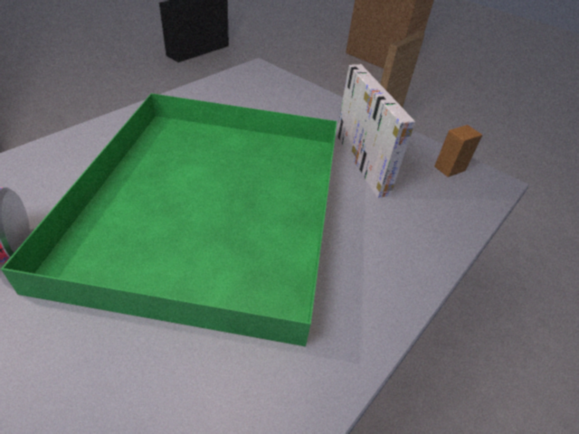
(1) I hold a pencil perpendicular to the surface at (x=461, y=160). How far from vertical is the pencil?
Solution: roughly 90 degrees
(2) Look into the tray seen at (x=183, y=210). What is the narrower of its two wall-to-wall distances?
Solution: roughly 319 mm
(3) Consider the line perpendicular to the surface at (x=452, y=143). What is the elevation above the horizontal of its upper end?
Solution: roughly 0 degrees
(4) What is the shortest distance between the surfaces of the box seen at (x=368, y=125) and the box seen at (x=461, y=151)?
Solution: roughly 110 mm
